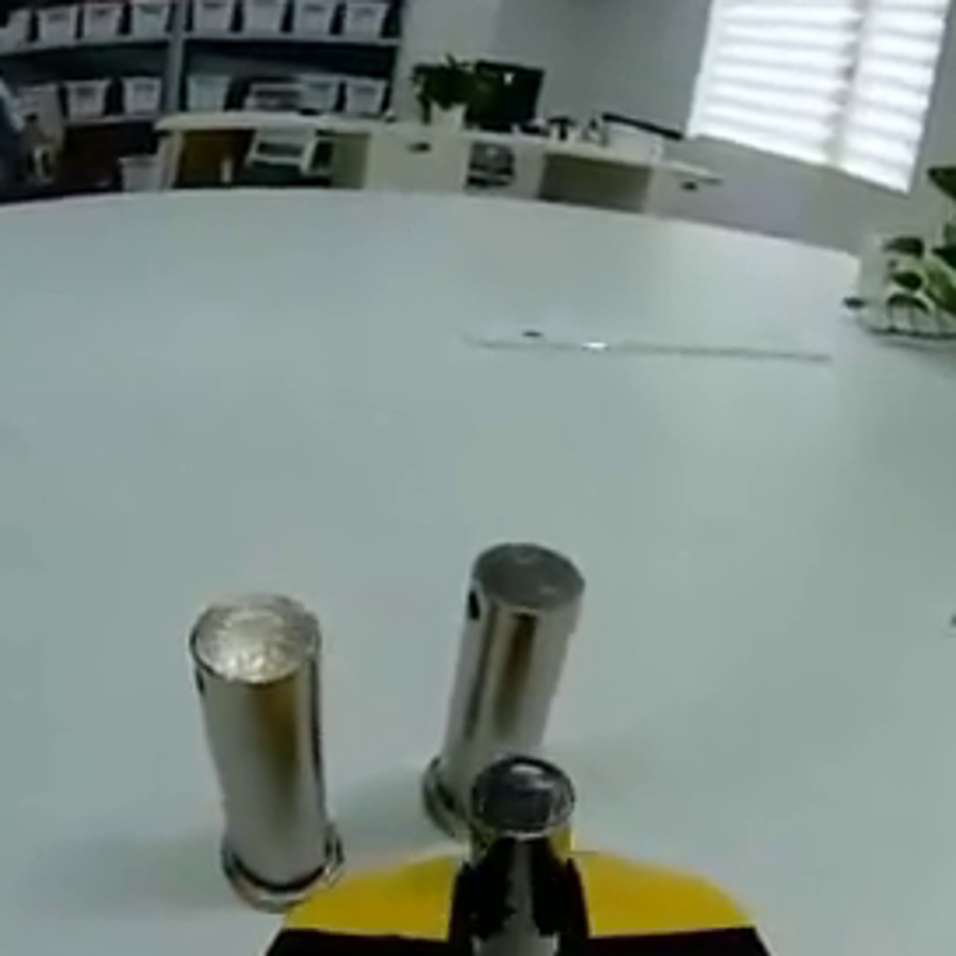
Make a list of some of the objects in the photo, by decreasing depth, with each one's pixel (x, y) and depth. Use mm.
1. white storage bin: [362, 19]; 4027 mm
2. white storage bin: [204, 92]; 3941 mm
3. green potted plant: [446, 89]; 2848 mm

